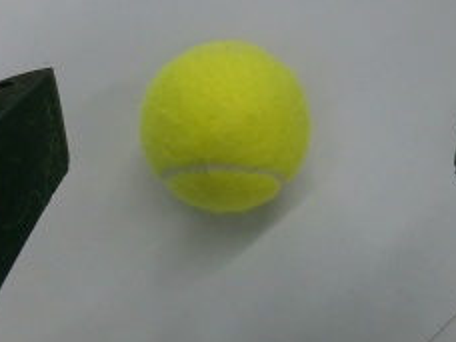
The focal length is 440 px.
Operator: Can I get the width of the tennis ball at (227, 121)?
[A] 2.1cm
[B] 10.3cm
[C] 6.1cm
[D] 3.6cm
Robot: C
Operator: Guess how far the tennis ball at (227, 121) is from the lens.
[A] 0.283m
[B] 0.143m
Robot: B
